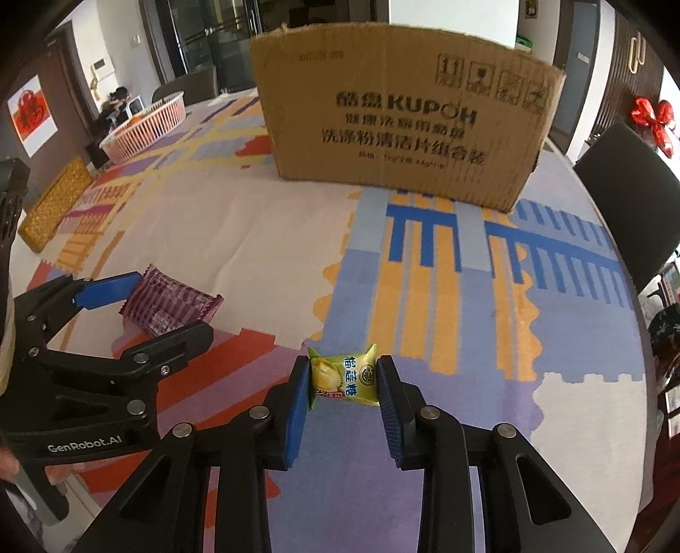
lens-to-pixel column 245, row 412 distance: 7.3 centimeters
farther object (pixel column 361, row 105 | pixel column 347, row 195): pixel column 347, row 195
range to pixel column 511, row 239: 19.3 centimeters
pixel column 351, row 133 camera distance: 18.3 centimeters
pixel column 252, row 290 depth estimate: 18.1 centimeters
